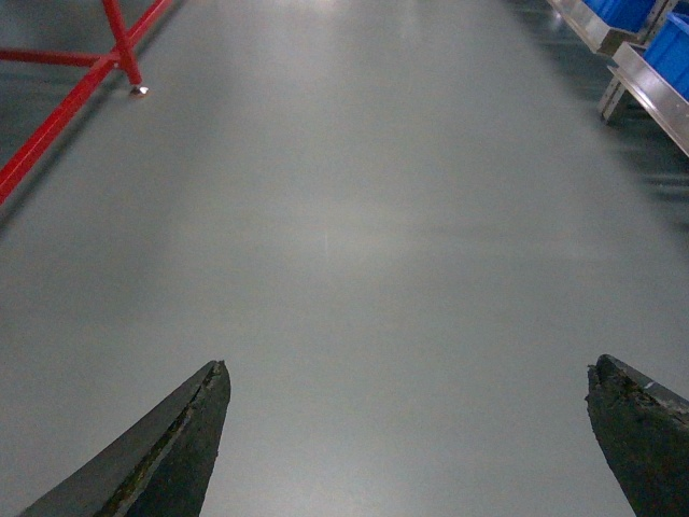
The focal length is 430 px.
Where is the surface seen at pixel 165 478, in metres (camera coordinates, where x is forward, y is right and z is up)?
(0.073, -0.031, -0.035)

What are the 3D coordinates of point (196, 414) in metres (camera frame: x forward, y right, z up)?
(0.081, -0.029, -0.027)

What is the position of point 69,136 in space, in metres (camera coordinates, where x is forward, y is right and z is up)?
(1.635, -1.059, 0.500)

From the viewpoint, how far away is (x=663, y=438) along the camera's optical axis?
0.248 feet

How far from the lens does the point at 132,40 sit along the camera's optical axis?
188.5 cm

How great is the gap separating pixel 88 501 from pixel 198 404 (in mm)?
23

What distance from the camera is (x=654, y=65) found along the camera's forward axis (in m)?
1.567

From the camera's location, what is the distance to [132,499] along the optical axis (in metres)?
0.064

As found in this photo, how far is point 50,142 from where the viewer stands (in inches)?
57.09

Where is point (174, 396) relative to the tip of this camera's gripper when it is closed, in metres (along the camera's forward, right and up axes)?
(-0.017, -0.043, -0.002)

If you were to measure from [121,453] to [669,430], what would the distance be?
0.303 ft

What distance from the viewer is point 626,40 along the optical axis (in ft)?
5.914

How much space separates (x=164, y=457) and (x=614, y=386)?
0.085m

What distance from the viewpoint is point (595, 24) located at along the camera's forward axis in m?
1.866

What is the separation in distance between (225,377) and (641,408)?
0.085 metres

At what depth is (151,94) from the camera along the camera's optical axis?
6.165 ft

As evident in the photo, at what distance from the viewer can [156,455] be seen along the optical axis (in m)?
0.071

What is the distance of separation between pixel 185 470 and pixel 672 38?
6.558ft

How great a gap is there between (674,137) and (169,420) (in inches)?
71.68
